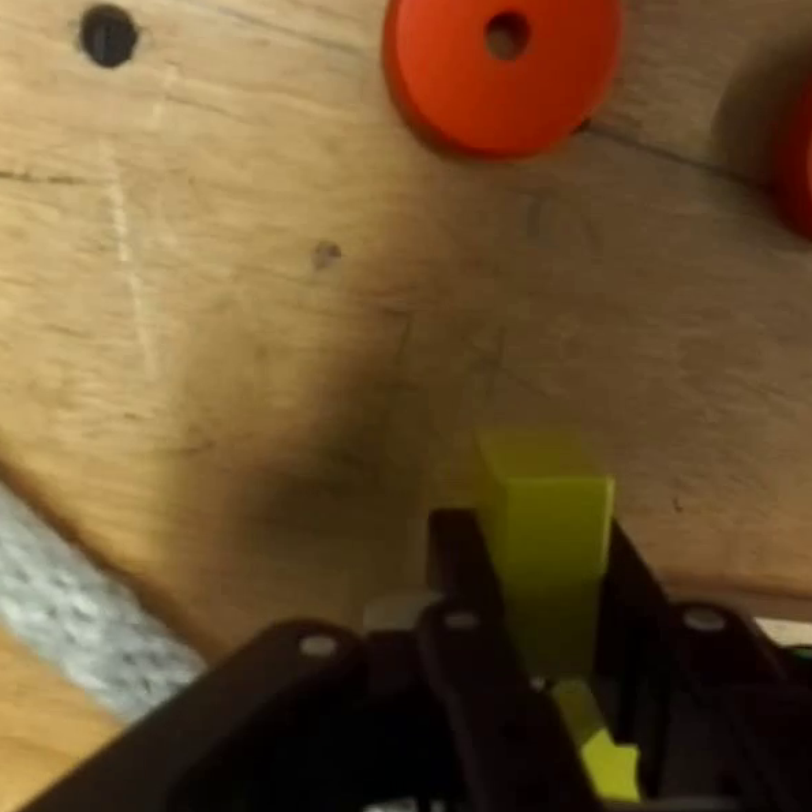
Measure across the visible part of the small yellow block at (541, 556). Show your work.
Physical span ≈ 1.7 cm
Edges: (489, 552), (607, 562)
Span in the image = √((607 − 489)² + (562 − 552)²) = 118 px
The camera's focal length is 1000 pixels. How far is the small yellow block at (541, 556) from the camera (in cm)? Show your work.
Distance = focal length × physical span ÷ span in the image = 1000 × 1.7 ÷ 118 = 14.4 cm
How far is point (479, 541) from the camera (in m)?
0.155
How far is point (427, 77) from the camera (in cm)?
15.0
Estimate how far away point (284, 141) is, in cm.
16.1
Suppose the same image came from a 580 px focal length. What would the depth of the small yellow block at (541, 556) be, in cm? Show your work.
Distance = focal length × physical span ÷ span in the image = 580 × 1.7 ÷ 118 = 8.4 cm
